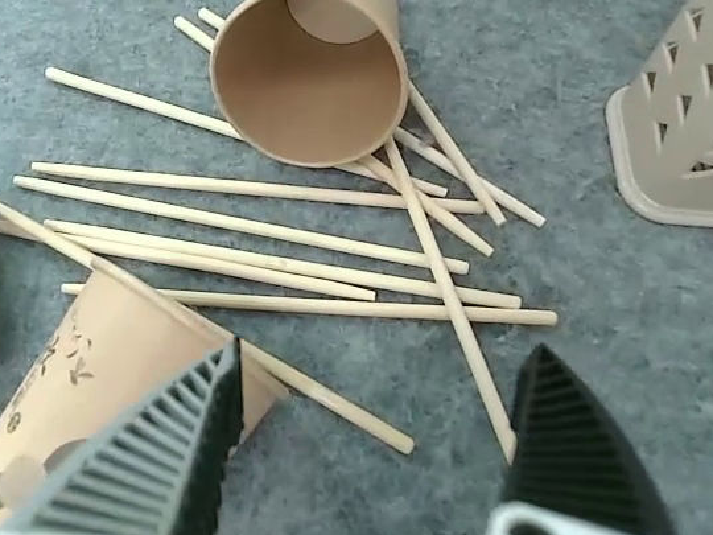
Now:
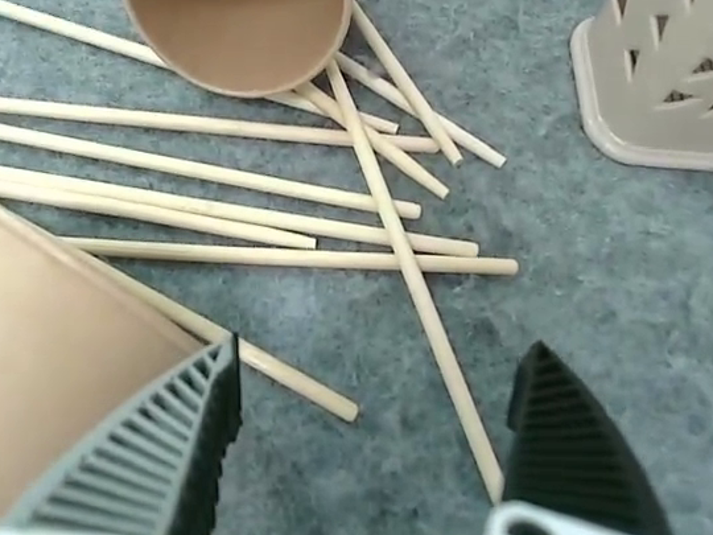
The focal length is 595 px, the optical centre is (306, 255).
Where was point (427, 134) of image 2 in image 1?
[473, 197]
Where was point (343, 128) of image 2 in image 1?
[398, 193]
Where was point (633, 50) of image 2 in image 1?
[661, 123]
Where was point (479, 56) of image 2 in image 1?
[521, 124]
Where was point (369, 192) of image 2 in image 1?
[421, 250]
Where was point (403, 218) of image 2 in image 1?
[452, 273]
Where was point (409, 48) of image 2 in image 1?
[457, 118]
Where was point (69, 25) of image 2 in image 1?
[161, 104]
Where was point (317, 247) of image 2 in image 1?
[376, 299]
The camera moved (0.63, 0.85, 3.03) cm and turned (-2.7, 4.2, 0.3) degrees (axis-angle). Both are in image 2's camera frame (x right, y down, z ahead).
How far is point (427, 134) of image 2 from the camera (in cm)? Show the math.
Match in image 1: (473, 197)
Lens distortion: small
Corrected for the turn = (473, 197) rotated by (2.7, -4.2, -0.3) degrees = (427, 169)
Disparity in y = 169 − 134 = 35 px
Pixels from centre = 169 − 255 = -86 px
Depth = (focal length × move down − pixels from centre × move ahead) ÷ disparity = (595 × 0.85 − (-86) × 3.03) ÷ 35 = (505.75 − (-260.58)) ÷ 35 = 766.33 ÷ 35 = 21.9 cm
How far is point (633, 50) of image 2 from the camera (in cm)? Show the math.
Match in image 1: (661, 123)
Lens distortion: small
Corrected for the turn = (661, 123) rotated by (2.7, -4.2, -0.3) degrees = (607, 97)
Disparity in y = 97 − 50 = 47 px
Pixels from centre = 97 − 255 = -158 px
Depth = (focal length × move down − pixels from centre × move ahead) ÷ disparity = (595 × 0.85 − (-158) × 3.03) ÷ 47 = (505.75 − (-478.74)) ÷ 47 = 984.49 ÷ 47 = 20.9 cm
